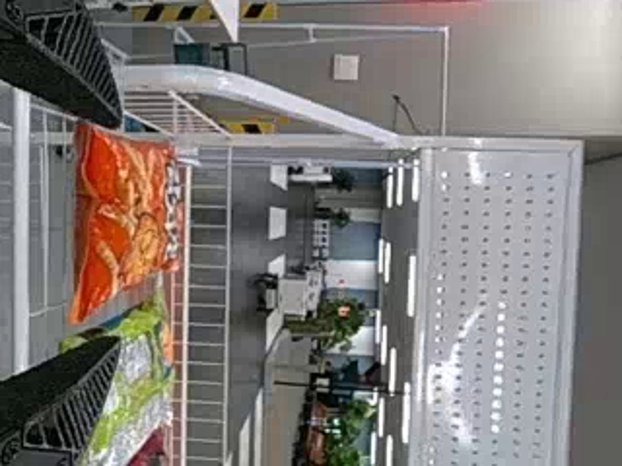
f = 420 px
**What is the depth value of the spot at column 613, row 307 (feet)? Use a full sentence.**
The camera's distance to the spot at column 613, row 307 comes out to 7.9 ft.

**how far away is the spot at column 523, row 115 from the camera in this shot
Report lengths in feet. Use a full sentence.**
From the viewpoint of this photo, the spot at column 523, row 115 is 6.8 ft away.

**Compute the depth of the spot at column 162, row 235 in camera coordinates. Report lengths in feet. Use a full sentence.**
Along the camera's viewing axis, the spot at column 162, row 235 is 1.4 ft out.

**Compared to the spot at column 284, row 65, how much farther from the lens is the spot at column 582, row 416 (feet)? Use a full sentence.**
Relative to the spot at column 284, row 65, the spot at column 582, row 416 is further back by 1.6 ft.

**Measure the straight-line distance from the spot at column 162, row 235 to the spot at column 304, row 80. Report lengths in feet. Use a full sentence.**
The spot at column 162, row 235 and the spot at column 304, row 80 sit about 6.2 ft from each other.

